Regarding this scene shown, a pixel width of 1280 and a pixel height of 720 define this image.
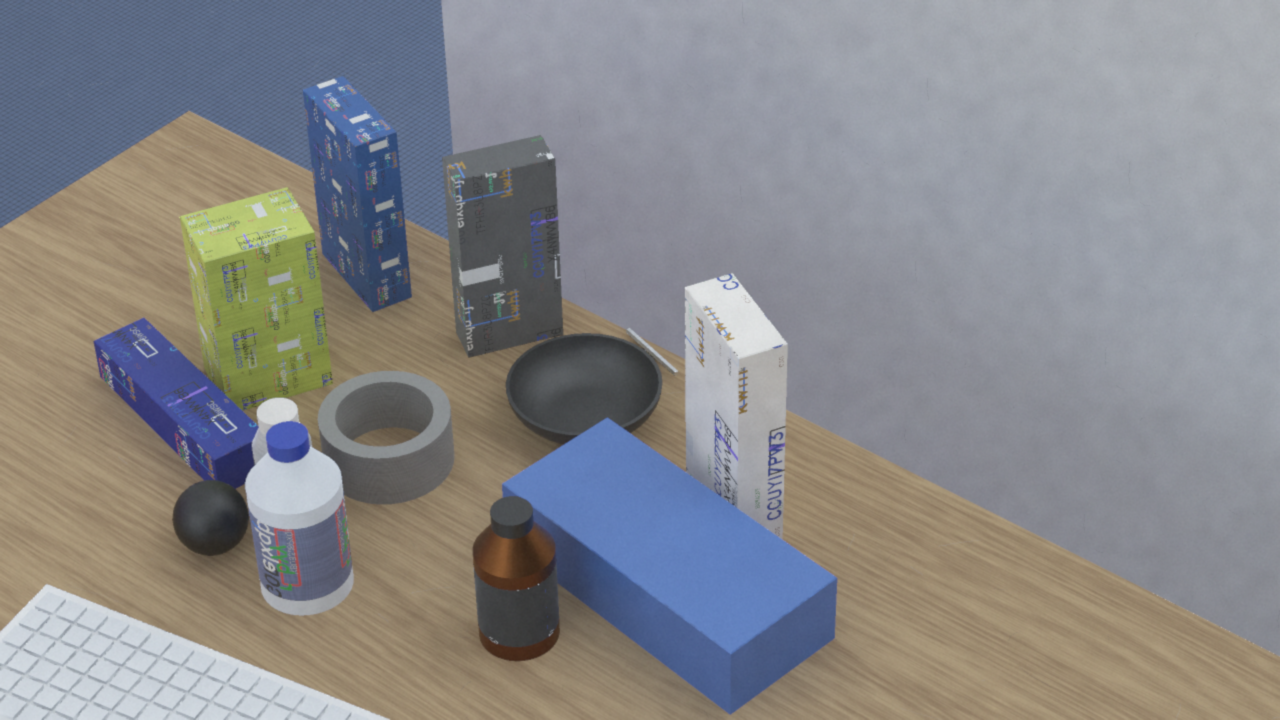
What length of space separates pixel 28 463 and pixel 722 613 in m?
0.591

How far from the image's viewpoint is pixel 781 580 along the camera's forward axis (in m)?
1.846

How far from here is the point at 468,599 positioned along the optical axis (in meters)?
1.925

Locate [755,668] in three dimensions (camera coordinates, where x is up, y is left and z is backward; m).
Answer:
(-0.216, -0.081, -1.827)

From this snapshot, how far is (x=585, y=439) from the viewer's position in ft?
6.444

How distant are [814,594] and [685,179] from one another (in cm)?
81.6

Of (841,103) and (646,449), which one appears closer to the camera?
(646,449)

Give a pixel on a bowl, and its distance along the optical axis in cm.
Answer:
[583, 385], 210.3 cm

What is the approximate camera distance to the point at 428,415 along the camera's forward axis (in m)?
2.043

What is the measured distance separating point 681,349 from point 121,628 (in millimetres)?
955

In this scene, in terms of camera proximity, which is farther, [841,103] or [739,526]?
[841,103]

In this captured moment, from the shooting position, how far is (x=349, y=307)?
219.1cm

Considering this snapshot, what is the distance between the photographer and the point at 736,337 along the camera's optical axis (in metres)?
1.846

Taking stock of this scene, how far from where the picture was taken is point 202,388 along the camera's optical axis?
6.735ft

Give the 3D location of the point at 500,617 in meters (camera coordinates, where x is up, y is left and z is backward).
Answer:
(-0.183, 0.099, -1.850)

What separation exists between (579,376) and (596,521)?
0.774 feet

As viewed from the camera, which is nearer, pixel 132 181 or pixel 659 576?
pixel 659 576

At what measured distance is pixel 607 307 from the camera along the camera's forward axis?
2763mm
